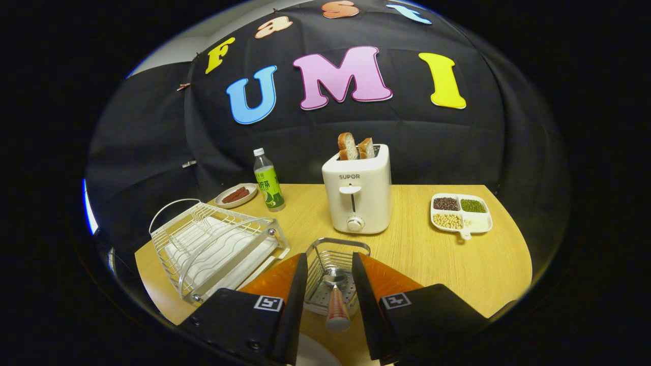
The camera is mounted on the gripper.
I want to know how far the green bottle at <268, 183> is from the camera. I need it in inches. 17.7 inches.
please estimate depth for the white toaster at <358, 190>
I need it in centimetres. Close to 26.6 centimetres.
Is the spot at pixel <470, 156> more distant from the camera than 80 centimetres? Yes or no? no
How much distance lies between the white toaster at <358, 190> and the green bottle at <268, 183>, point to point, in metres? They're about 0.288 metres apart.
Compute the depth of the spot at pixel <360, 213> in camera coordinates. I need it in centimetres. Somewhere near 30.1 centimetres.
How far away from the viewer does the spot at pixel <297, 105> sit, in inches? Depth: 22.2 inches.
